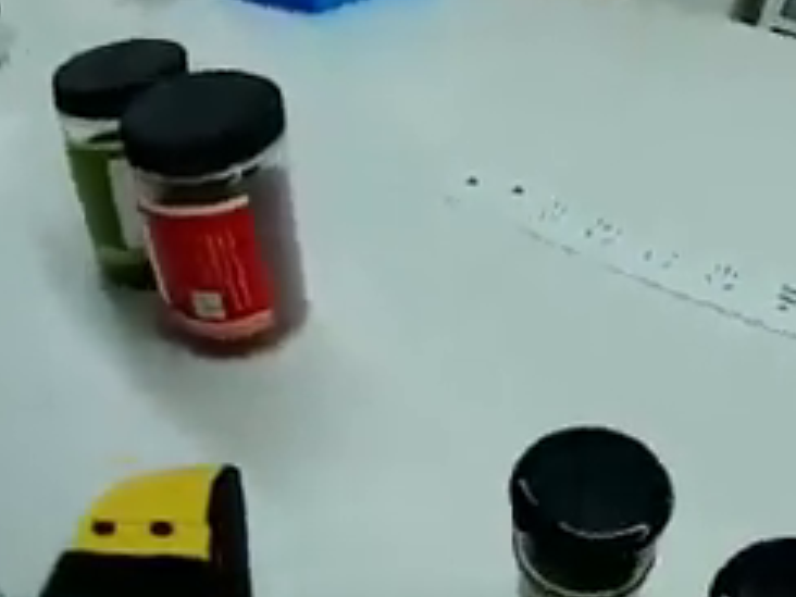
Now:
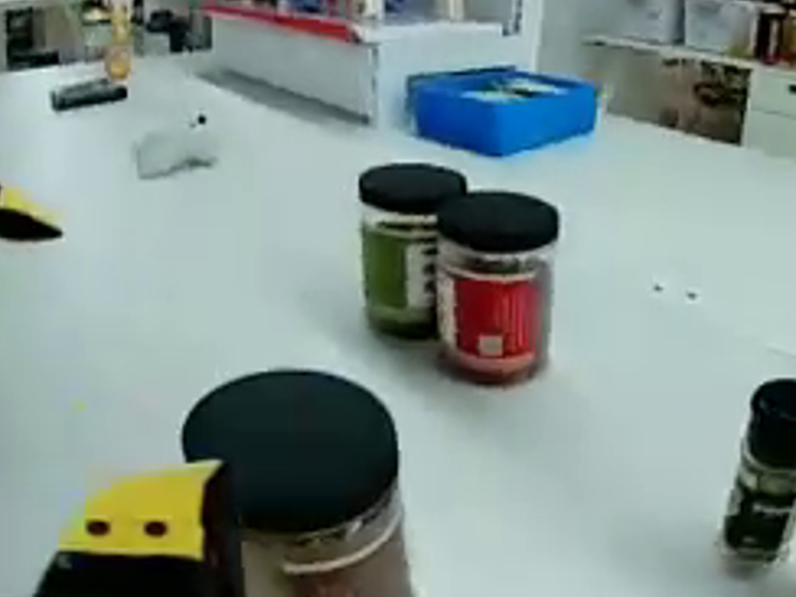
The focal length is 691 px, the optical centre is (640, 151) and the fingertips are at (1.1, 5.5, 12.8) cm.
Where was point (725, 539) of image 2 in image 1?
out of view
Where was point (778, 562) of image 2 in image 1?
out of view
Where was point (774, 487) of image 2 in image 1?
out of view
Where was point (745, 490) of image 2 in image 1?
out of view
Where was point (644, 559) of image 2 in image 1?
out of view
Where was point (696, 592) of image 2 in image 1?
out of view
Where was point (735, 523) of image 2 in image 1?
out of view
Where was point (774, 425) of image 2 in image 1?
[558, 545]
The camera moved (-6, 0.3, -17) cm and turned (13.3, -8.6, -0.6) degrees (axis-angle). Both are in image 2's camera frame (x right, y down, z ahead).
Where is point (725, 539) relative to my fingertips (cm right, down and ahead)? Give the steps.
Same point in image 1: out of view, so can't triangulate
Estimated depth ≈ 32.1 cm
Right of the camera ≈ 4.5 cm
Down from the camera ≈ 20.5 cm
Offset = (right, down, depth) − fingertips = (4.5, 20.5, 32.1) − (1.1, 5.5, 12.8) = (3.4, 15.0, 19.3) cm
If I closed now, would that point be between the fingertips? no
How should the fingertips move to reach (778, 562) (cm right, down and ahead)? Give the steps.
Same point in image 1: out of view, so can't triangulate
Estimated depth ≈ 32.3 cm
Right of the camera ≈ 7.5 cm
Down from the camera ≈ 22.5 cm
Offset = (right, down, depth) − fingertips = (7.5, 22.5, 32.3) − (1.1, 5.5, 12.8) = (6.4, 17.0, 19.5) cm
If I closed now, would that point be between the fingertips? no
